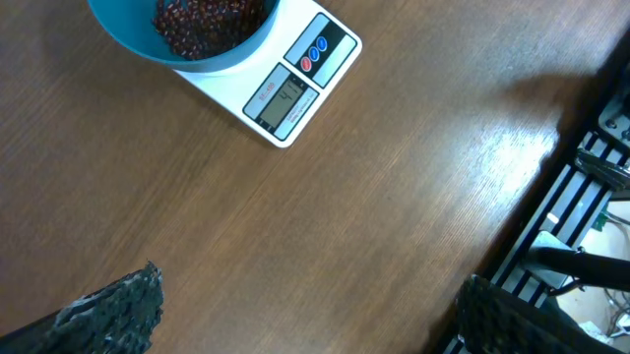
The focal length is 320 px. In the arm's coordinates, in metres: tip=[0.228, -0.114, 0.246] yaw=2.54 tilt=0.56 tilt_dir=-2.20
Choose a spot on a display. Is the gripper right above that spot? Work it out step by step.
Display: pixel (289, 92)
Spot straight below the gripper: (310, 232)
Offset right in the image ~ -0.025 m
Offset up in the image ~ 0.151 m
Image right, in the arm's axes = (cos(yaw), sin(yaw)) = (cos(2.54), sin(2.54)) = (-0.824, 0.566)
Image up, in the arm's axes = (-sin(yaw), cos(yaw)) = (-0.566, -0.824)
Move = offset right * image right + offset up * image up = -0.025 * (-0.824, 0.566) + 0.151 * (-0.566, -0.824) = (-0.065, -0.139) m
New position = tip + move = (0.228, -0.114) + (-0.065, -0.139) = (0.163, -0.253) m
Length of the move = sqrt((-0.065)**2 + (-0.139)**2) = 0.153 m
Lined up (within 0.02 m)? 0.153 >= 0.02, so no
